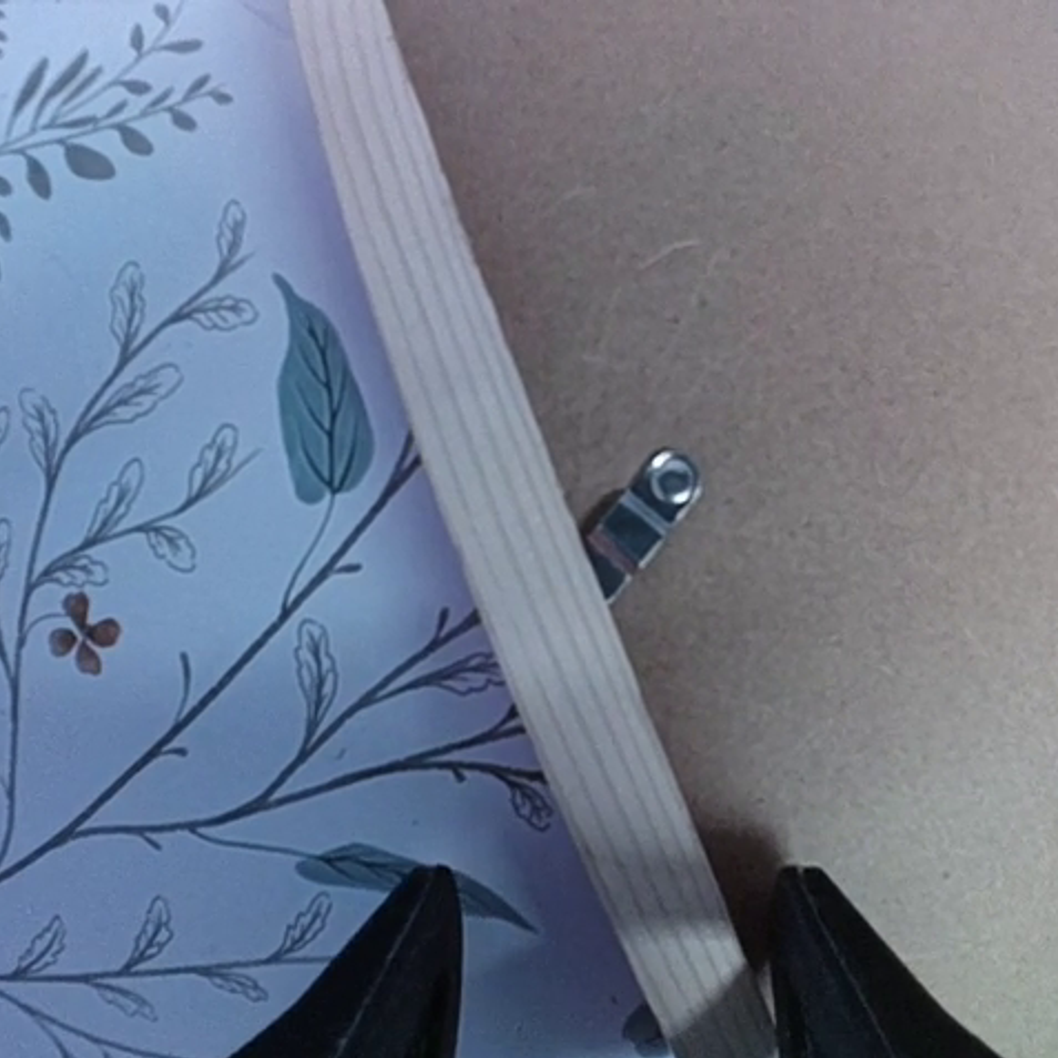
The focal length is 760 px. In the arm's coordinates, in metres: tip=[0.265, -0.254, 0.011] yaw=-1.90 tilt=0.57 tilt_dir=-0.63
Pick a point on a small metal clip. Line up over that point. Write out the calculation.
Small metal clip: at (628, 526)
Spot straight below the gripper: (617, 904)
Gap right in the image ≈ 0.002 m
Gap up in the image ≈ 0.051 m
Image right, in the arm's axes = (cos(yaw), sin(yaw)) = (cos(-1.90), sin(-1.90)) = (-0.323, -0.946)
Image up, in the arm's axes = (-sin(yaw), cos(yaw)) = (0.946, -0.323)
Move = gap right * image right + gap up * image up = 0.002 * (-0.323, -0.946) + 0.051 * (0.946, -0.323) = (0.048, -0.018) m
New position = tip + move = (0.265, -0.254) + (0.048, -0.018) = (0.313, -0.272) m
Distance to move = sqrt(0.048^2 + (-0.018)^2) = 0.051 m
Lined up before moving (within 0.02 m)? 0.051 >= 0.02, so no
